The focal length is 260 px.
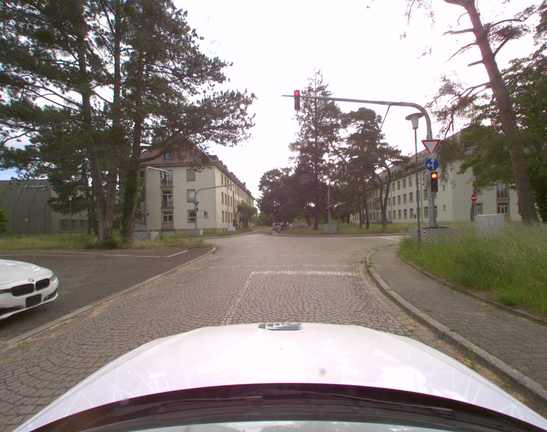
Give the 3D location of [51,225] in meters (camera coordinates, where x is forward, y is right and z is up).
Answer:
(45.99, -38.20, -1.58)

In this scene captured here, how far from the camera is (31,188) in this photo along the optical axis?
152 feet

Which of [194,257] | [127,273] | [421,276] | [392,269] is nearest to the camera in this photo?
[421,276]

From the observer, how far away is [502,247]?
18.8ft

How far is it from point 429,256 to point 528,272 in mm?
3244

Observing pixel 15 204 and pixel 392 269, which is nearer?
pixel 392 269

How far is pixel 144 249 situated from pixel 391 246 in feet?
49.3

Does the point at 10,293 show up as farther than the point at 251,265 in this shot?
No

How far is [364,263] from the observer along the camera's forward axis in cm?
1013

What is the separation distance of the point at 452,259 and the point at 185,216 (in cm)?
4347

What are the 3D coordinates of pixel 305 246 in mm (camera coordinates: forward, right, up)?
(17289, 2079, -1963)

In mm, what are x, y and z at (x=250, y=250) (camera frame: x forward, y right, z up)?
(15072, -1317, -1970)

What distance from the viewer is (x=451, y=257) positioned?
20.0ft

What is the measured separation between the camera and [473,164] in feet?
73.6

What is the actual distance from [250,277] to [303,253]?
605cm

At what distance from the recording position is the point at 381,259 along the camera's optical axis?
10.4 meters

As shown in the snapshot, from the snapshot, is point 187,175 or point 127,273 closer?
point 127,273

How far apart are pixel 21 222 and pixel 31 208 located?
297 cm

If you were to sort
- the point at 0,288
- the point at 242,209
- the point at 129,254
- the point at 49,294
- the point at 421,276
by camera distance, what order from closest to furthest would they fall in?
1. the point at 0,288
2. the point at 49,294
3. the point at 421,276
4. the point at 129,254
5. the point at 242,209

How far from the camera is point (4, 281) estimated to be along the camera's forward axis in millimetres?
4242

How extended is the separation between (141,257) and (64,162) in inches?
238

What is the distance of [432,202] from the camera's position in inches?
1980

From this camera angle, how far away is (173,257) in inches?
501
